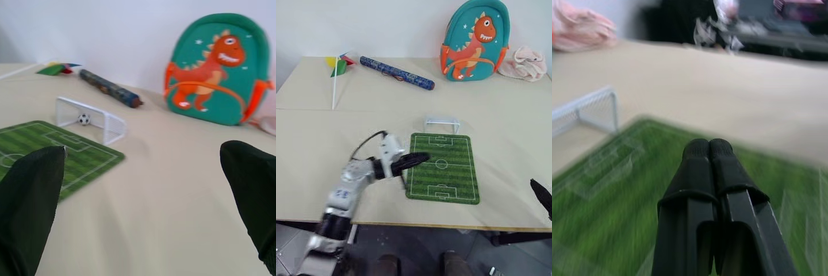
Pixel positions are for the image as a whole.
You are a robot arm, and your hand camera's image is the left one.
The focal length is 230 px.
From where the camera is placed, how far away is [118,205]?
0.24 metres

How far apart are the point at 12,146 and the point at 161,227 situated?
0.24m

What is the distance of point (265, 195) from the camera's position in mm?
71

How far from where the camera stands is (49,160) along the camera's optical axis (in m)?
0.08

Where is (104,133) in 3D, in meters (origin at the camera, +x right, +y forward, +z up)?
(-0.054, 0.362, 0.007)

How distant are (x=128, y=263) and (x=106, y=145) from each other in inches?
8.49

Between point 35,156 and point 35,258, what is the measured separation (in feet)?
0.11

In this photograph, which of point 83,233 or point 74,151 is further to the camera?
point 74,151

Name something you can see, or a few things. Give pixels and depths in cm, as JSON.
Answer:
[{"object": "soccer ball", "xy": [84, 119], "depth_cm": 44.4}]

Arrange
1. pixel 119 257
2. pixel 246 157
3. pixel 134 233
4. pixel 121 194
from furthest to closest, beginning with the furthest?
1. pixel 121 194
2. pixel 134 233
3. pixel 119 257
4. pixel 246 157

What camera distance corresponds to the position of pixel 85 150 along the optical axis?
0.34 meters

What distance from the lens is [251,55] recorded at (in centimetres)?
55.5

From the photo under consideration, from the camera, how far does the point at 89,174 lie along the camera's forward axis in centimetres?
28.7

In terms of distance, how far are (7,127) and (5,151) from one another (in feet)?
0.31

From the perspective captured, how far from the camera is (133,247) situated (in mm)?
198

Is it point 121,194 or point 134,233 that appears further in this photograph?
point 121,194

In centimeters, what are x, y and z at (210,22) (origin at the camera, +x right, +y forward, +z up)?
(18.7, 58.9, 29.9)

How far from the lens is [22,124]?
0.40 m
